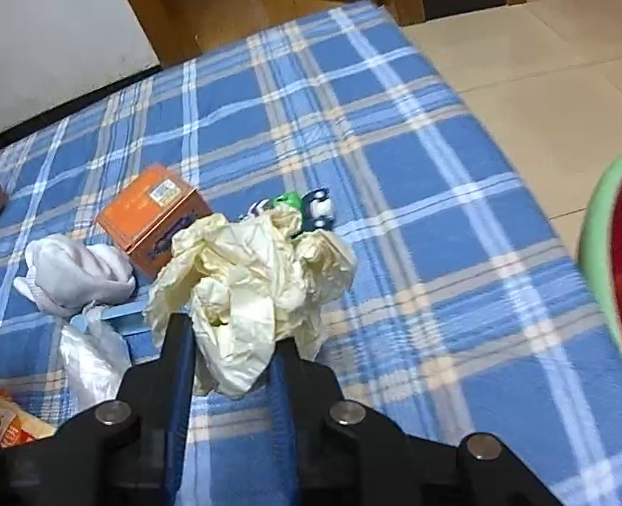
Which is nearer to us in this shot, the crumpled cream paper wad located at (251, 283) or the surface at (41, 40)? the crumpled cream paper wad located at (251, 283)
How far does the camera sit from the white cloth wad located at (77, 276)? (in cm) 20.5 cm
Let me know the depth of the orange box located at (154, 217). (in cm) 19.8 cm
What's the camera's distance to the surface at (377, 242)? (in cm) 22.3 cm
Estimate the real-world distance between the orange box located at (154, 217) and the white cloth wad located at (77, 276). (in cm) 5.4 cm
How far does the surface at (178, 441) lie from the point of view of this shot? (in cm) 7.9 cm
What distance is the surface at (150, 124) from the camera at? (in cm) 35.6 cm
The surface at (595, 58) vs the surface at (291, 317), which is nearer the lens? the surface at (291, 317)
